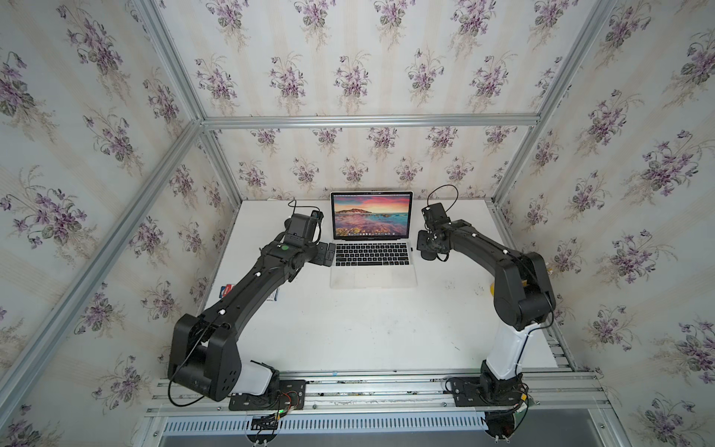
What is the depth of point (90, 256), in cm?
58.3
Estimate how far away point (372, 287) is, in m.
0.95
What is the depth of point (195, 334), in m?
0.45
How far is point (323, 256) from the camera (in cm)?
76.6
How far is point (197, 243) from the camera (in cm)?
97.2
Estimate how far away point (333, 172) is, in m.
1.16
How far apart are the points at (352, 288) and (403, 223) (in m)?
0.31
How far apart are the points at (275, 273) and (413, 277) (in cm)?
57.7
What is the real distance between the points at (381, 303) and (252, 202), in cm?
73.7
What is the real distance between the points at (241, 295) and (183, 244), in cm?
56.1
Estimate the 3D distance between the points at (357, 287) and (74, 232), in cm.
72.6
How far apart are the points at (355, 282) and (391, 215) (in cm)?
28.5
